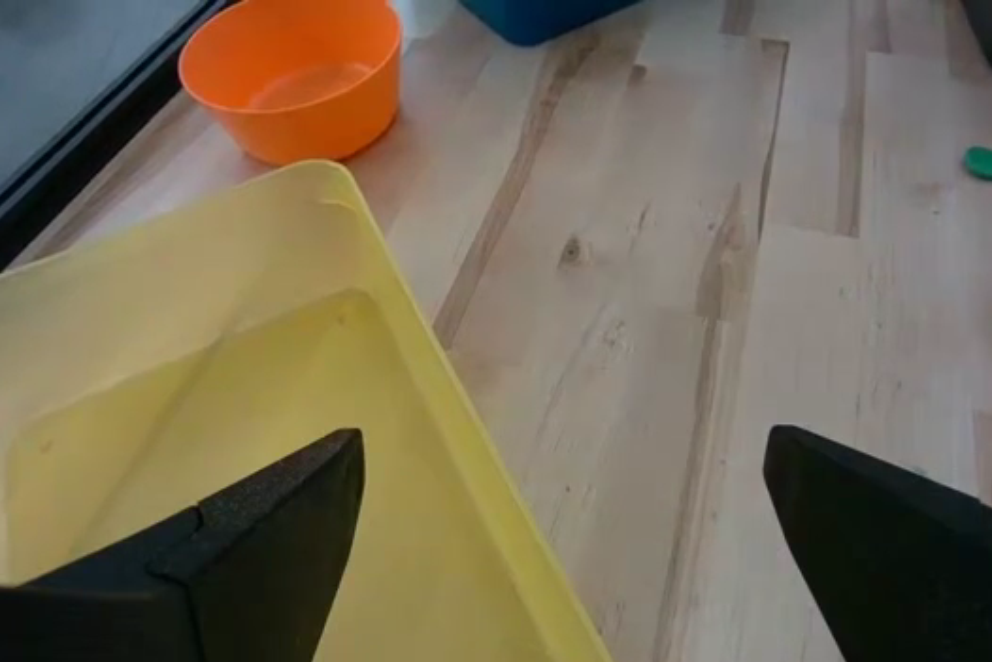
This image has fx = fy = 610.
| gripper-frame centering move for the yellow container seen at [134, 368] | 18 centimeters left / 5 centimeters down. |
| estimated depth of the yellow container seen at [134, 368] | 27 centimeters. |
